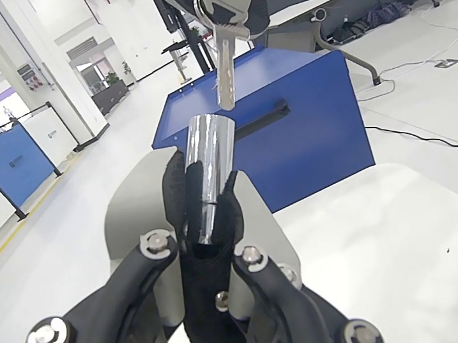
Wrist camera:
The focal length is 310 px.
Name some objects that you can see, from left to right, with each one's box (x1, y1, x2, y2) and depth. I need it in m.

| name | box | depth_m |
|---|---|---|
| white barrier panel | [23, 108, 77, 166] | 5.207 |
| blue metal box | [153, 48, 375, 212] | 0.616 |

